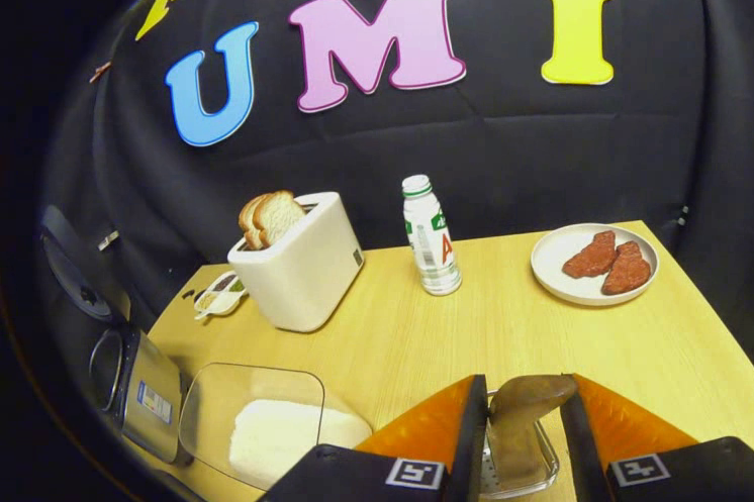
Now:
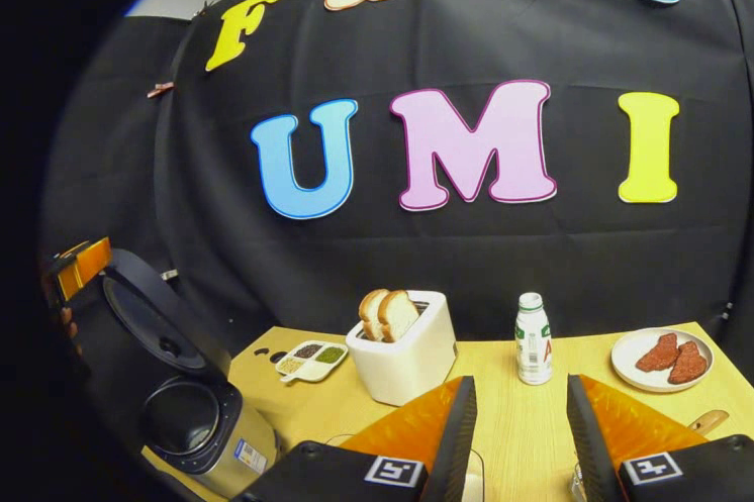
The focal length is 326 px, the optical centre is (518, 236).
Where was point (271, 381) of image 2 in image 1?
[189, 322]
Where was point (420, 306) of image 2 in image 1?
[308, 208]
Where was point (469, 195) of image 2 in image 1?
[369, 87]
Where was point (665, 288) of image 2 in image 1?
[605, 186]
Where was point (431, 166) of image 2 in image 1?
[328, 64]
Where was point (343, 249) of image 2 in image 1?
[250, 169]
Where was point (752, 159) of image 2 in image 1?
[705, 52]
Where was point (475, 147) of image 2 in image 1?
[374, 39]
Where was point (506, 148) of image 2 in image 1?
[407, 35]
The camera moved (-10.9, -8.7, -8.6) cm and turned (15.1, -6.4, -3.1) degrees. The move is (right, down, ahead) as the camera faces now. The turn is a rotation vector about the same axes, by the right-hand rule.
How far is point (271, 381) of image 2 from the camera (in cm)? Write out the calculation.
Match in image 1: (189, 322)
Lens distortion: too large to triangulate
Estimated depth ≈ 47.8 cm
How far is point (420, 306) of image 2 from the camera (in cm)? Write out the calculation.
Match in image 1: (308, 208)
Lens distortion: too large to triangulate
Estimated depth ≈ 58.0 cm
